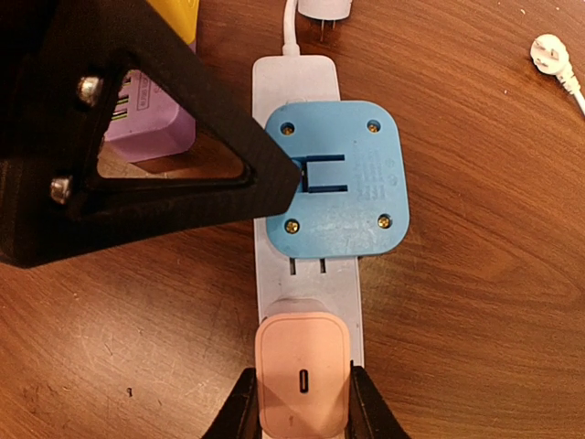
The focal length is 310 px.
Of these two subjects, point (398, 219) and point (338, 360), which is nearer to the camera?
point (338, 360)

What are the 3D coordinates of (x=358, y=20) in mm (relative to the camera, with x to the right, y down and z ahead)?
(45, -143, 191)

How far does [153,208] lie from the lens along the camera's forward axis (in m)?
0.068

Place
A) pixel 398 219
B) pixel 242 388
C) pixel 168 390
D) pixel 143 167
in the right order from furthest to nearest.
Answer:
pixel 143 167, pixel 168 390, pixel 398 219, pixel 242 388

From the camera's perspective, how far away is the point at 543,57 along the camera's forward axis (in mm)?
177

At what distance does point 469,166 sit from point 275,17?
16.6 centimetres

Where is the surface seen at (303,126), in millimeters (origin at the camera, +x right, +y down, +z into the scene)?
(2, -37, 122)

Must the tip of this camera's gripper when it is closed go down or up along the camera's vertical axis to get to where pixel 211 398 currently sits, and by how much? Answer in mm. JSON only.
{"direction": "down", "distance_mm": 43}

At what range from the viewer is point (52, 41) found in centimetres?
3.8

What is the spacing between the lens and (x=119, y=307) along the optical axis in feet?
0.497

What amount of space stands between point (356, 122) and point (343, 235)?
0.154 ft

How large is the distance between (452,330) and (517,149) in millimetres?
131

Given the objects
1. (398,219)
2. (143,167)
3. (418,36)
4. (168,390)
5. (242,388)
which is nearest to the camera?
(242,388)

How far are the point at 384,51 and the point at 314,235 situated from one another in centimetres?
14.9

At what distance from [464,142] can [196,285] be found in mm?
181

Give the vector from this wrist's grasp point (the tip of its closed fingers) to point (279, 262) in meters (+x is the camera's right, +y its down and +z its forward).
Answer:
(-0.009, -0.036, 0.037)

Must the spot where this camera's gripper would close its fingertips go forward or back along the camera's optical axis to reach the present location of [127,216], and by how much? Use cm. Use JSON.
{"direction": "back", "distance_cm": 2.8}

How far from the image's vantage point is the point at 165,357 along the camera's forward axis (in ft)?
0.482

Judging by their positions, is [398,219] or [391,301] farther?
[391,301]

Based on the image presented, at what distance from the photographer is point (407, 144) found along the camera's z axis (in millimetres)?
172

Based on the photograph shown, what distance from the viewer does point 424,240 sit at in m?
0.161

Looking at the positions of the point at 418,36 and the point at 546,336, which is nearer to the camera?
the point at 546,336

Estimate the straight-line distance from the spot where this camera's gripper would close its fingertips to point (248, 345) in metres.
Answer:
0.064

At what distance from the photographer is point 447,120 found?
0.176m

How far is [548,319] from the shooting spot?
0.497 feet

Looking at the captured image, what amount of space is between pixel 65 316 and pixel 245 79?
18.8cm

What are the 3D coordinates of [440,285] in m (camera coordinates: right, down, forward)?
(0.079, 0.038, 0.156)
